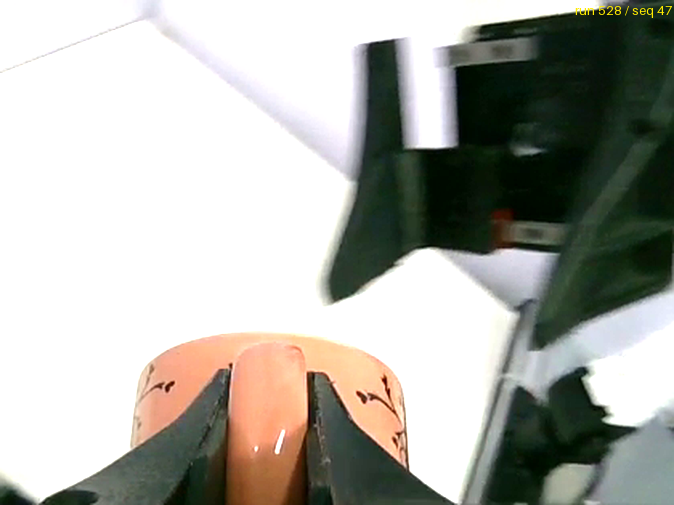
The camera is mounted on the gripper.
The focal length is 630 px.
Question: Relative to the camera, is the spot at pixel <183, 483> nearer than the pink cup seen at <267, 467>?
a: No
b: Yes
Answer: b

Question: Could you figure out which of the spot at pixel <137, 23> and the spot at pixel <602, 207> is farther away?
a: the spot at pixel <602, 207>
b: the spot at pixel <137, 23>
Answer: b

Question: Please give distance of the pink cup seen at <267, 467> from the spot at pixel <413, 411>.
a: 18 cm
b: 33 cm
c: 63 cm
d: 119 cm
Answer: c

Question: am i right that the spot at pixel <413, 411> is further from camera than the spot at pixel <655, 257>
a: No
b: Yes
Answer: b

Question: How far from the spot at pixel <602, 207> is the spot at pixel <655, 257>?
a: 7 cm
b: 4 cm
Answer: b

